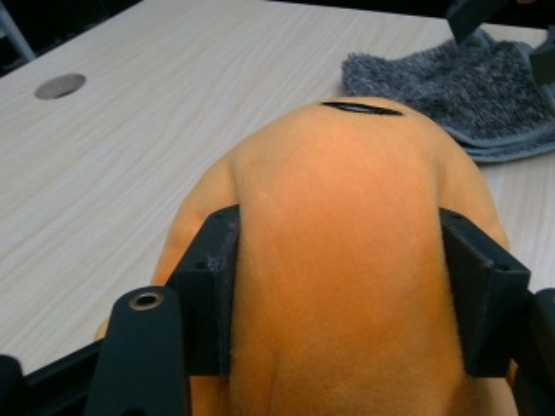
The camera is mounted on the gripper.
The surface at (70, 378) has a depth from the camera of 6.3 centimetres.
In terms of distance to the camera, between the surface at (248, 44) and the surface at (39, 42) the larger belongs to the surface at (39, 42).
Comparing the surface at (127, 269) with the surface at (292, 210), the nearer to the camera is the surface at (292, 210).
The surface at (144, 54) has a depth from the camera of 41.6 centimetres.
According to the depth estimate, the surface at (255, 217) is 8.3 centimetres from the camera.
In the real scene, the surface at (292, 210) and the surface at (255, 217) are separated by 0.9 centimetres, point to point.
